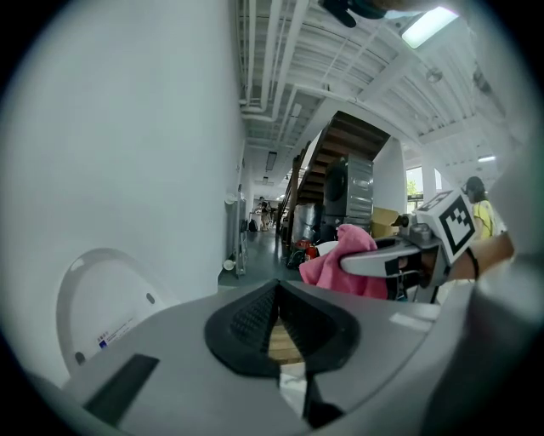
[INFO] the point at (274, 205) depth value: 417.5 centimeters
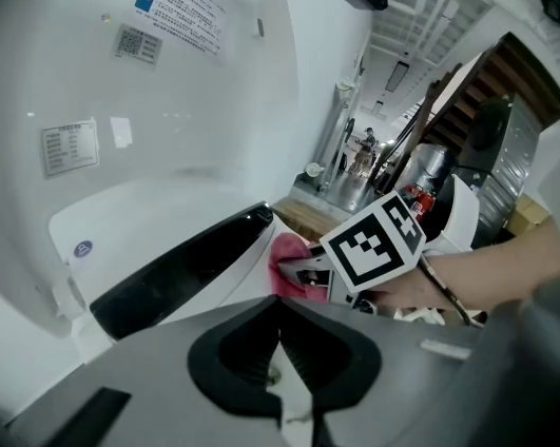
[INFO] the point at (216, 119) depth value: 19.6 centimeters
